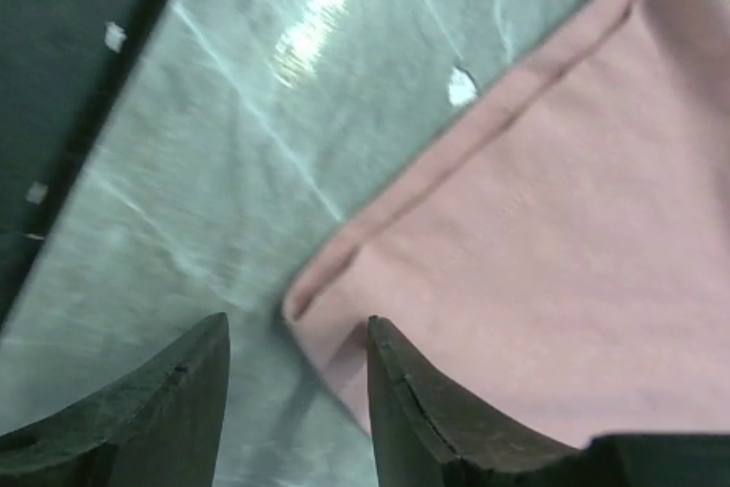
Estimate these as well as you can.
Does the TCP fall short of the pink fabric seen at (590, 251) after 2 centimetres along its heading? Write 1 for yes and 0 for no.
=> 1
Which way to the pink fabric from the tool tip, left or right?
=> The answer is right.
